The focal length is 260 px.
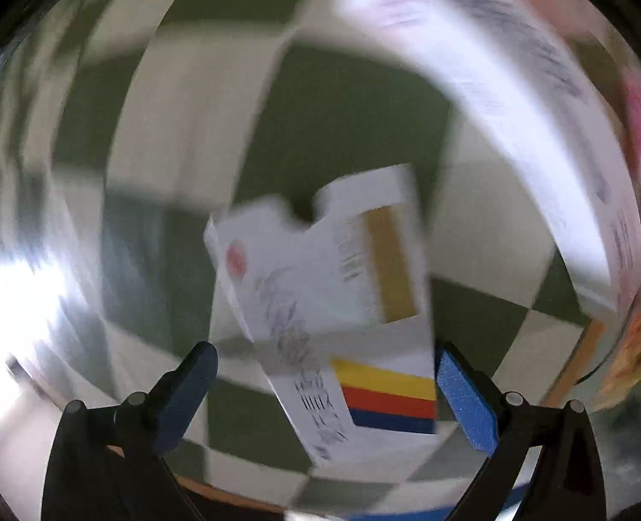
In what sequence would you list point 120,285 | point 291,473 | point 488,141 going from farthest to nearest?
1. point 291,473
2. point 120,285
3. point 488,141

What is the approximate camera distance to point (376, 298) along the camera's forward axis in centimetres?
9.5

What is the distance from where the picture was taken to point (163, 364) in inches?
4.53

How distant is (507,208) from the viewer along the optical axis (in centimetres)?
9.0

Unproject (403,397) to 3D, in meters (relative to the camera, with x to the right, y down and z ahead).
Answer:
(0.040, 0.065, 0.107)

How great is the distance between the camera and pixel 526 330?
103mm

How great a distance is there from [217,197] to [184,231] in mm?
21

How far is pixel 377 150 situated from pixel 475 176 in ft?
0.14

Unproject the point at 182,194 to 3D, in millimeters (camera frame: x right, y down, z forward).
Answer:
(-55, -27, 92)

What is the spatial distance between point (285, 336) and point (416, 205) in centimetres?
7.2

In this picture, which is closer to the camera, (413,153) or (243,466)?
(413,153)

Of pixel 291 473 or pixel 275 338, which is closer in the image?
pixel 275 338

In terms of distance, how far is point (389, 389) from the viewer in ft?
0.34

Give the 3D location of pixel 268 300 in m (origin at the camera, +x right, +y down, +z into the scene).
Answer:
(-0.020, 0.015, 0.098)

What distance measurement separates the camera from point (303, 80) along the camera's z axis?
0.265 feet

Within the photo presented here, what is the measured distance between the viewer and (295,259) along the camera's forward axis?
0.305ft

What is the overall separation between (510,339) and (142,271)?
0.19 metres

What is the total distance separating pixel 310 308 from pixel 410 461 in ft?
0.44

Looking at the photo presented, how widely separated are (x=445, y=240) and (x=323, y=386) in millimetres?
81

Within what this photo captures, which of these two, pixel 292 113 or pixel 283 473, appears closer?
pixel 292 113

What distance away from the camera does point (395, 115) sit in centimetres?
8.3

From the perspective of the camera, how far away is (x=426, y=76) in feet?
0.26

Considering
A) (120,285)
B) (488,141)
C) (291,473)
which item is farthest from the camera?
(291,473)
